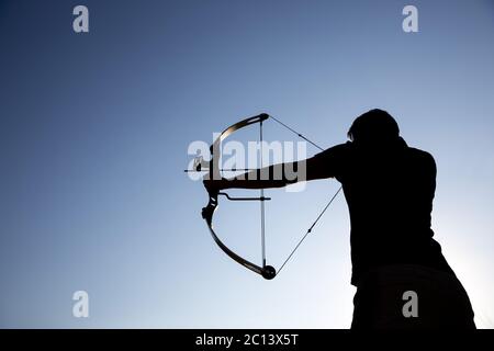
| depth to the compound bow @ (214, 196) | 3.63 meters |
